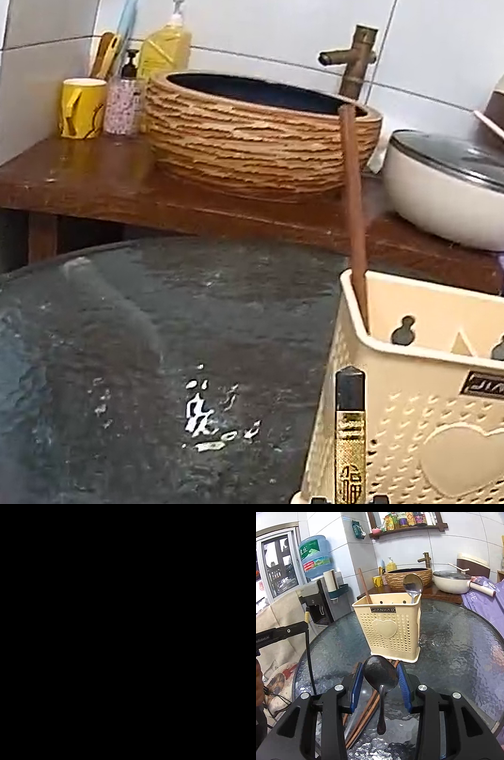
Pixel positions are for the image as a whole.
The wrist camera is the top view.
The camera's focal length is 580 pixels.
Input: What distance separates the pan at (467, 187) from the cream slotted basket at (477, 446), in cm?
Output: 59.1 cm
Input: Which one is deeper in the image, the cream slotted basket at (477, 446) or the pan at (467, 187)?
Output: The pan
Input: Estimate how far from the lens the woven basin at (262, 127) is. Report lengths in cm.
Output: 77.0 cm
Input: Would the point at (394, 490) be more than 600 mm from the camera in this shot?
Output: No
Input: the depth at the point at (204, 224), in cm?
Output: 78.6 cm
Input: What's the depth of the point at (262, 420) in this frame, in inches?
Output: 16.0 in
